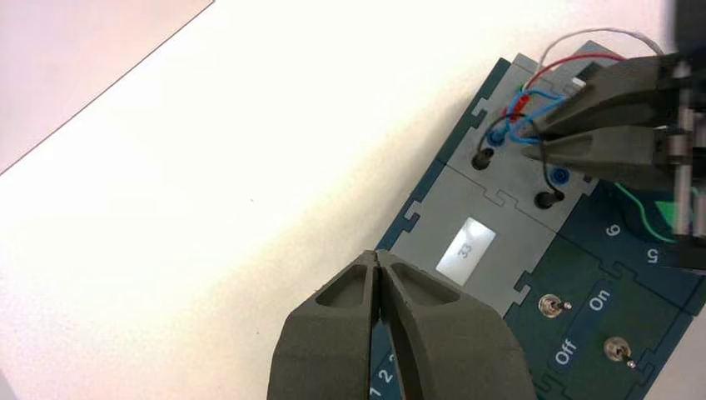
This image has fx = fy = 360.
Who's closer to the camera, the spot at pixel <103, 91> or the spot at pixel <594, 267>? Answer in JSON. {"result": "spot at pixel <594, 267>"}
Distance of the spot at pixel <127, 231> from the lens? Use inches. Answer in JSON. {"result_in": 16.4}
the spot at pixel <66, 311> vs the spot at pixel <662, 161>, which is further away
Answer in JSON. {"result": "spot at pixel <66, 311>"}
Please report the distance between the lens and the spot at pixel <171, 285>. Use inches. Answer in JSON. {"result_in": 15.8}
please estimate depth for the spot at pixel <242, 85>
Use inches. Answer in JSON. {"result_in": 16.5}
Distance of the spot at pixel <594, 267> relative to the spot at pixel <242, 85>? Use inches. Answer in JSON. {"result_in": 15.4}
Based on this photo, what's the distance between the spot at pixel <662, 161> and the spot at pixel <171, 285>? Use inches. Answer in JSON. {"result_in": 17.1}
